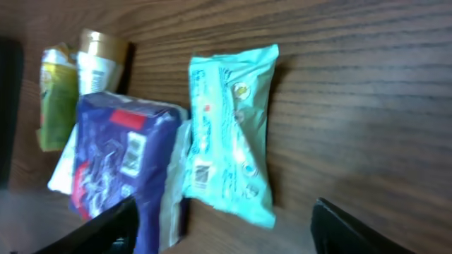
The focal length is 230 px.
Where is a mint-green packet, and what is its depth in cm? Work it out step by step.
Position in the image: (227, 179)
Edges: (229, 212), (232, 54)
Size in pixels = sqrt((232 - 229)^2 + (212 - 54)^2) = 158 px
True size: about 12.1 cm
Depth = focal length * true size / size in pixels = 230 * 12.1 / 158 = 17.6 cm
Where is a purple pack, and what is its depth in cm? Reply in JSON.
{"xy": [132, 147], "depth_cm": 18.0}
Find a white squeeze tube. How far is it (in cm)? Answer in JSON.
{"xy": [102, 51], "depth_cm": 24.1}
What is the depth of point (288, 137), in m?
0.17
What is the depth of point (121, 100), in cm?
22.5
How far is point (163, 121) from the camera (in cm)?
17.3
